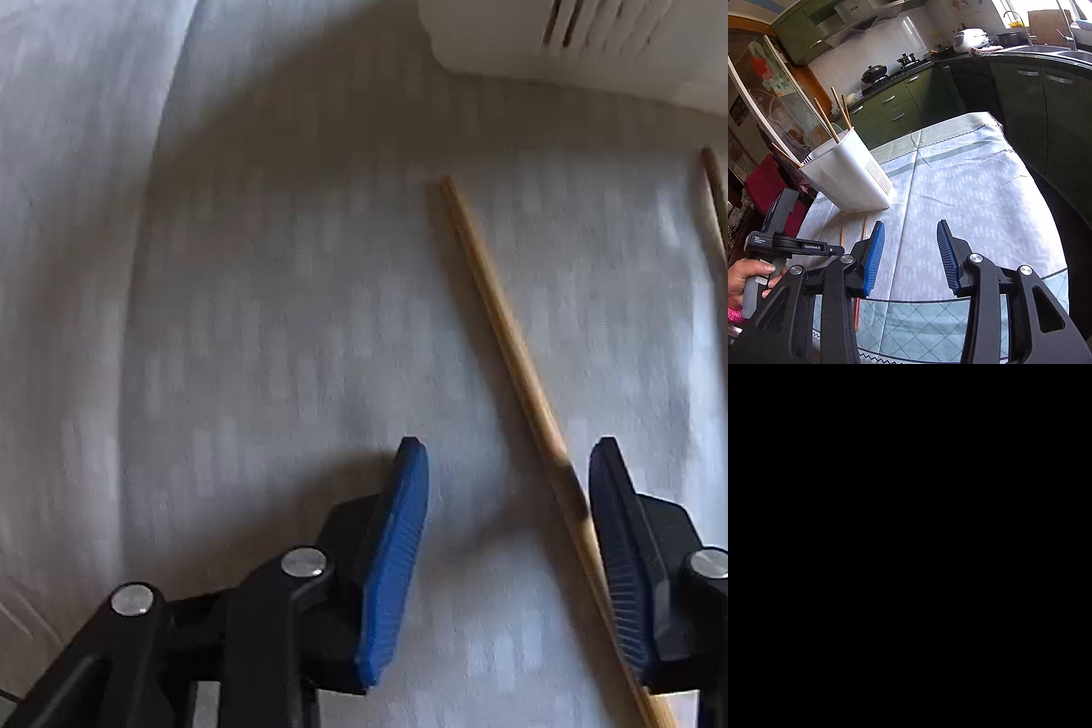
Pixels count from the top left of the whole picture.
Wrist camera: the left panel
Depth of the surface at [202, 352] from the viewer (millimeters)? Close to 144 mm.
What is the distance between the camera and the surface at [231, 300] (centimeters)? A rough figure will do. I'd estimate 14 cm.
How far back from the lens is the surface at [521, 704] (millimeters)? Approximately 126 mm.
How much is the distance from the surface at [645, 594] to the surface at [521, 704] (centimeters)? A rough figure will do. They're about 8 cm apart.
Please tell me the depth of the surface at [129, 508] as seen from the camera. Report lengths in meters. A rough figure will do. Close to 0.14 m.
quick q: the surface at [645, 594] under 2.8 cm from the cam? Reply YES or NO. NO.
